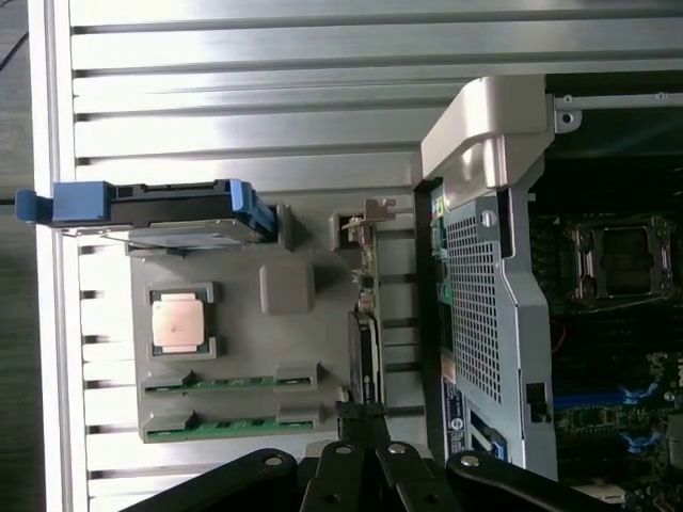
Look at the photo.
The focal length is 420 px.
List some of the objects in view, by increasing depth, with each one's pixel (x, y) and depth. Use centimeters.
- green RAM stick: [245, 427]; 34.7 cm
- CPU processor: [183, 329]; 35.0 cm
- green RAM stick: [257, 382]; 35.2 cm

